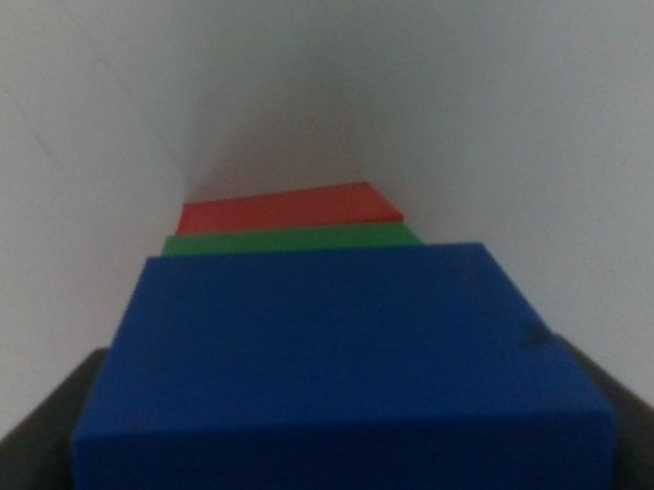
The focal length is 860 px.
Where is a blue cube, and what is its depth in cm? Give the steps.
Position in the image: (341, 387)
Edge pixels: (94, 387), (593, 387)
Apparent size = 593 - 94 = 499 px
Real size ~ 5.7 cm
Distance = focal length * real size / apparent size = 860 * 5.7 / 499 = 9.8 cm
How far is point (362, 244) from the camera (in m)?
0.20
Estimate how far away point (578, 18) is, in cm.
23.3
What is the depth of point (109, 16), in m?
0.22
